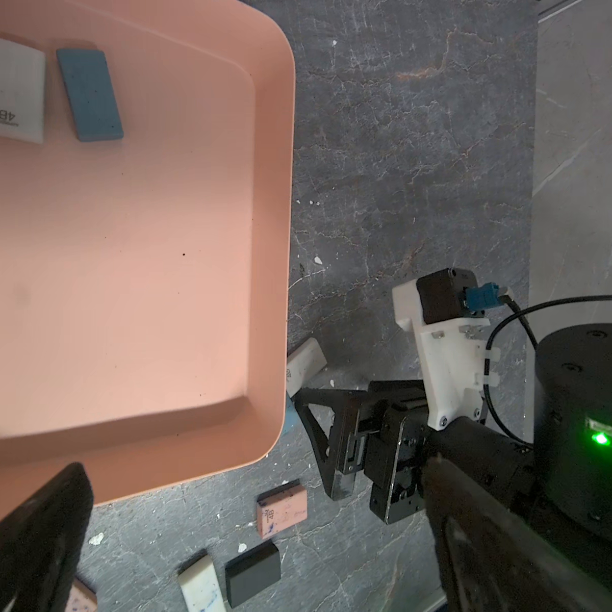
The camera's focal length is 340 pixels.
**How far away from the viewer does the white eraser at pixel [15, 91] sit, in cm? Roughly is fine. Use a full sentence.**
The camera is separated from the white eraser at pixel [15, 91] by 18 cm.

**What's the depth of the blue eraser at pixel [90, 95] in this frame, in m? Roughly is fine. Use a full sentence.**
The blue eraser at pixel [90, 95] lies at roughly 0.19 m from the camera.

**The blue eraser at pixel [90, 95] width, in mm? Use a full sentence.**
To fit around the blue eraser at pixel [90, 95], the fingers should spread 25 mm.

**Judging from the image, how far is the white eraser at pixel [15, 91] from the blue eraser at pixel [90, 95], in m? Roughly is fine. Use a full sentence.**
The direct distance between the white eraser at pixel [15, 91] and the blue eraser at pixel [90, 95] works out to 0.04 m.

